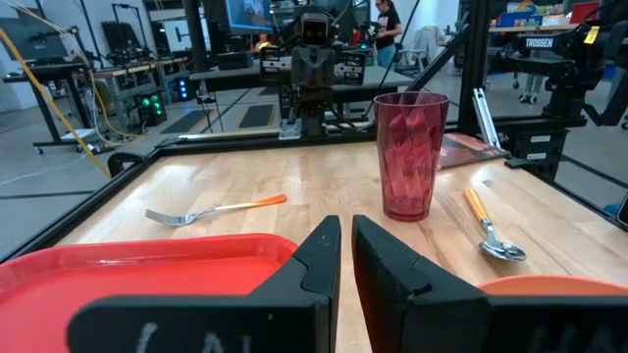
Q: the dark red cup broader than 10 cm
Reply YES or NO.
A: NO
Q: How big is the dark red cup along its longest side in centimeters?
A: 17.7
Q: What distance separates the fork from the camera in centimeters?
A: 47.2
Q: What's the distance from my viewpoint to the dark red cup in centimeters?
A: 36.8
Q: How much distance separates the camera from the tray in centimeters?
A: 37.7
